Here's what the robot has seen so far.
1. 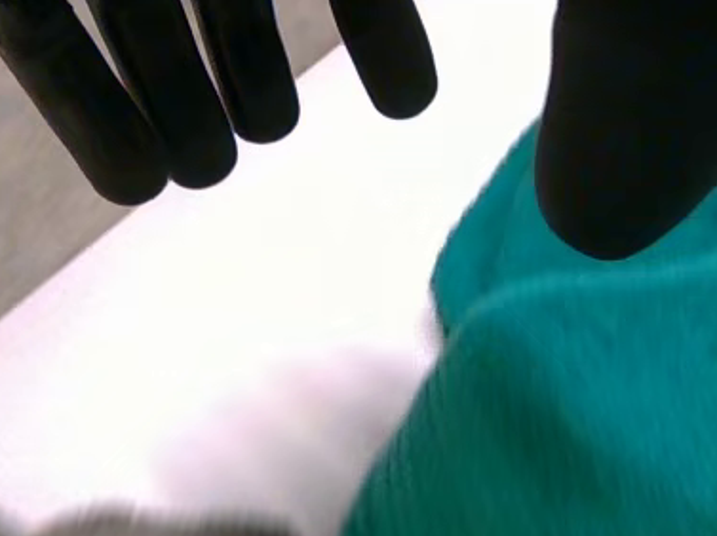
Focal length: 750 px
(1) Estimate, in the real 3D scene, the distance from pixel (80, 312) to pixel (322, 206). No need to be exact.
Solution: 7 inches
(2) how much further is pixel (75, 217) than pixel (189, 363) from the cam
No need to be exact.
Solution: 5 inches
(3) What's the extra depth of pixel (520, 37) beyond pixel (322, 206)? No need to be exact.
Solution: 3 inches
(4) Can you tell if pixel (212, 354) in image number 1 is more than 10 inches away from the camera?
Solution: yes
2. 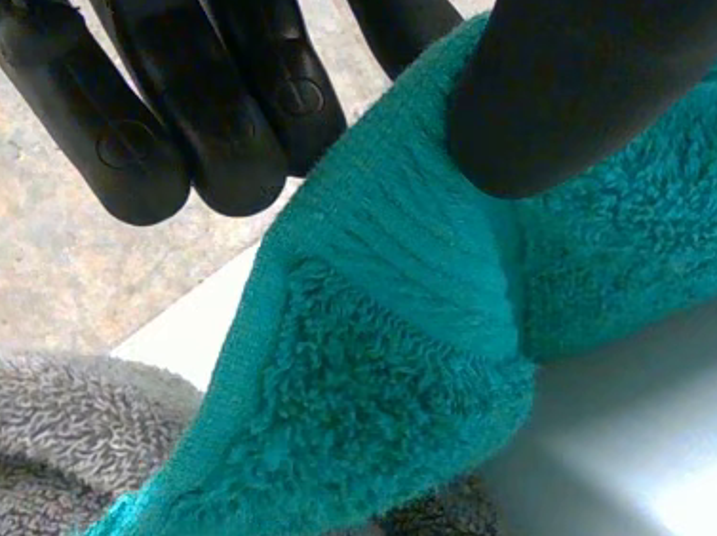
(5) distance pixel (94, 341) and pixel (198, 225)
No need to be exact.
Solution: 5 inches
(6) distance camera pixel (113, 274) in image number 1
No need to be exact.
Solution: 20 inches
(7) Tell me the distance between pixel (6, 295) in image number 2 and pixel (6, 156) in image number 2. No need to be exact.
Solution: 4 inches
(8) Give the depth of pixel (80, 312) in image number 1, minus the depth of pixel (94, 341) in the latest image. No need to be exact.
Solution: -3 inches
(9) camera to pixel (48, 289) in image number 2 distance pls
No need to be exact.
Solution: 22 inches
